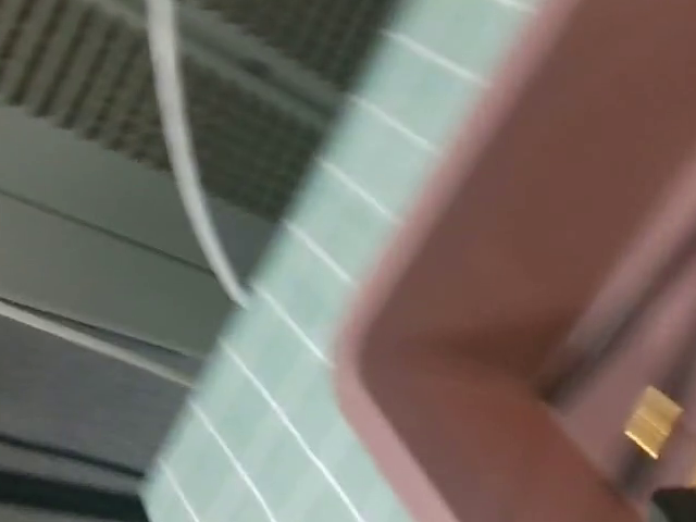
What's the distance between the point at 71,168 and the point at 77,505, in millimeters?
Best guess: 324 millimeters.

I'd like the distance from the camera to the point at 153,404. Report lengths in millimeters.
2525 millimeters.

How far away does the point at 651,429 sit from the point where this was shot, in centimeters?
The depth is 35.5 centimeters.

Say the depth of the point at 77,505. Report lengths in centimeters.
That's 63.2 centimeters.

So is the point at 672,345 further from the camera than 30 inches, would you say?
No.

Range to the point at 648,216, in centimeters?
About 38.1 centimeters from the camera.

